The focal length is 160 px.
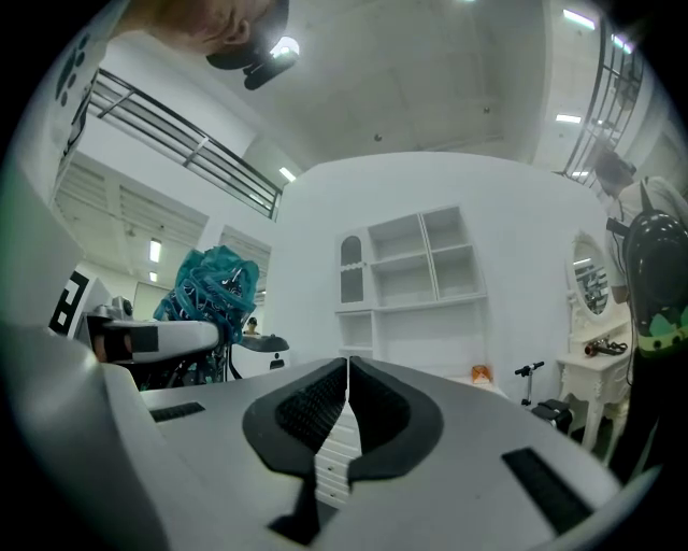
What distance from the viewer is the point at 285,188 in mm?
2789

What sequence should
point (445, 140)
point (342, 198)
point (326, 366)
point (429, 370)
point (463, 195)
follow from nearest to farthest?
point (326, 366) < point (429, 370) < point (463, 195) < point (342, 198) < point (445, 140)

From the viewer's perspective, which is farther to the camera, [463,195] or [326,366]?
[463,195]

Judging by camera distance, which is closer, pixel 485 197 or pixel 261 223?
pixel 485 197

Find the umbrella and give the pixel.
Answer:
(209, 293)

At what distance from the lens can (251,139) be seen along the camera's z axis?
8.513 feet

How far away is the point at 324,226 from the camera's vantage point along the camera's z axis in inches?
74.22

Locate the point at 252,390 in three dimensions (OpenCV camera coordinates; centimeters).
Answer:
(-4.4, 5.2, 6.1)

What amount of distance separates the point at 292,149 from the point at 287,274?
381.2cm

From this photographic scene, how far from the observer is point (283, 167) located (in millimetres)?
3304

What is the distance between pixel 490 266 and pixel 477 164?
1.106m

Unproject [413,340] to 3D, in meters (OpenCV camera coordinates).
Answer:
(0.499, 0.466, 1.134)

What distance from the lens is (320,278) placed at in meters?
1.701

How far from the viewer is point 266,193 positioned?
2.738 m

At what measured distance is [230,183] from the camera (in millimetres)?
2219

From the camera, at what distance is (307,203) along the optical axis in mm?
2206

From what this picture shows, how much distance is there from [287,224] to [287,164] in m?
2.346

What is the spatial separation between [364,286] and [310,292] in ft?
2.571
